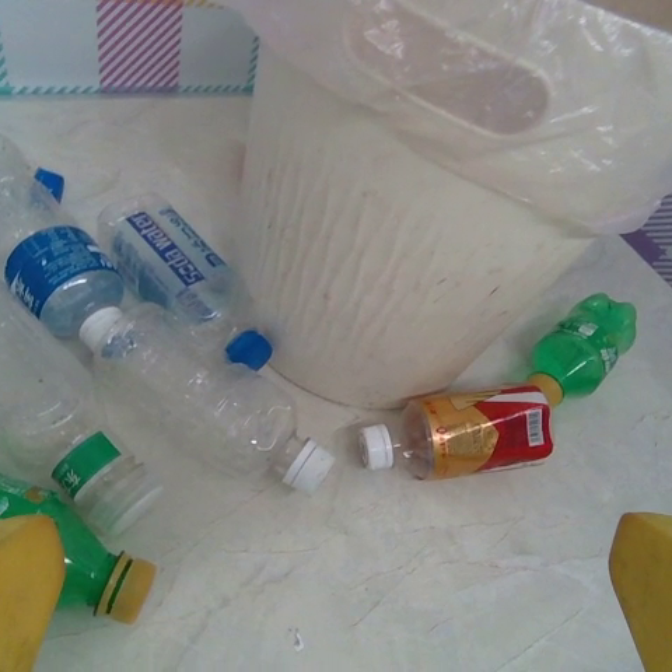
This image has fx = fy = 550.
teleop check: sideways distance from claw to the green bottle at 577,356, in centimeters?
Estimate: 20.3 cm right.

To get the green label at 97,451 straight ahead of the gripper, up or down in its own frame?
It's down.

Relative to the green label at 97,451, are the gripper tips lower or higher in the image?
In the image, the gripper tips appear lower than the green label at 97,451.

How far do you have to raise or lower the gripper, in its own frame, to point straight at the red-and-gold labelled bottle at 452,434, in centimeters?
Go 14.8 cm down.

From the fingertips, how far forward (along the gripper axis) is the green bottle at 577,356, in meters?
0.329 m in the pointing direction.

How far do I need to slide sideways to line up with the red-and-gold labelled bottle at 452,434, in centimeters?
Should be 8.2 cm right.

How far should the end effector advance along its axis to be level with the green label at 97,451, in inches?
About 7.0 in, forward only.

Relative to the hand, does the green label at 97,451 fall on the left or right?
Left!

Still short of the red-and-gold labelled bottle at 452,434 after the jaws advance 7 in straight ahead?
Yep.

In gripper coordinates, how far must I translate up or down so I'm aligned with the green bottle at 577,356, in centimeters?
It's 13.9 cm down in the gripper's frame.

